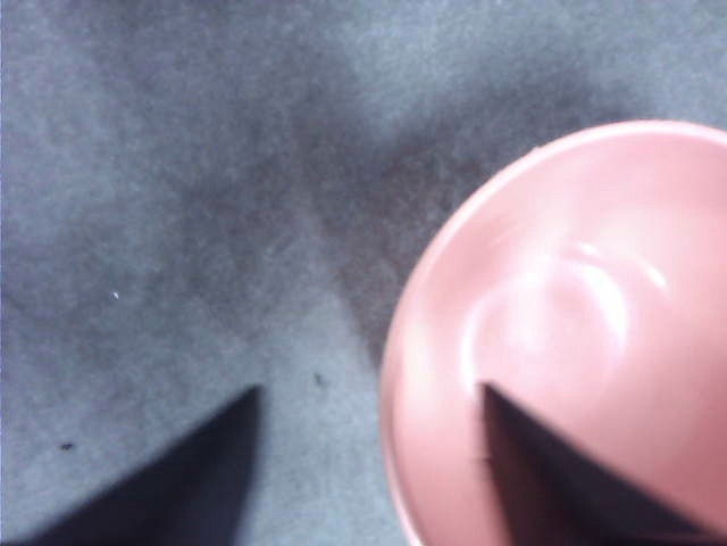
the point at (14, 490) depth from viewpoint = 14.8 cm
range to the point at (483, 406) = 10.8 cm
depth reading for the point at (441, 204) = 16.2 cm
